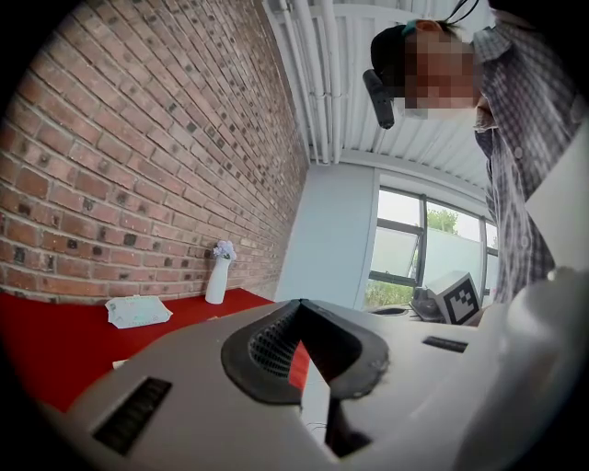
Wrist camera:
Operator: Pixel (271, 329) or pixel (359, 199), which one's closer?
Robot: Pixel (271, 329)
Operator: How far do you reckon pixel (271, 329) is from pixel (221, 149) (inches)? No need to be exact.
Robot: 30 in
Operator: When you look at this photo, can you tell me which of the two, pixel (387, 262) or pixel (221, 149), is positioned farther away from the camera that took it?
Robot: Pixel (387, 262)
Operator: If I drew a straight line from pixel (359, 199) to pixel (387, 262), how long would it be (inches)? No need to be exact.
Robot: 43 in
Operator: Work out how far pixel (347, 184) is from the camera's viewpoint. (Unit: inches) No need to be exact.
Robot: 78 in
Operator: Along the viewing direction, how far away is pixel (185, 196) (inches)? No need to be exact.
Robot: 18 in
